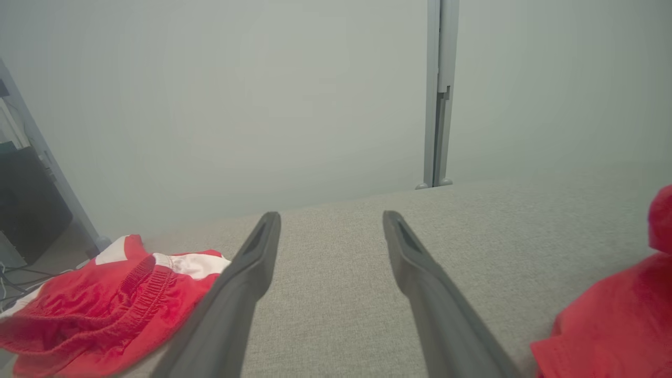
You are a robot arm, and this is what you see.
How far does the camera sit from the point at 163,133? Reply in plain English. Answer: Depth: 63.9cm.
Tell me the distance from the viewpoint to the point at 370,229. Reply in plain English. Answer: It's roughly 34.8cm from the lens.
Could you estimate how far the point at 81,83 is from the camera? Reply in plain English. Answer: I'd say 56.7cm.
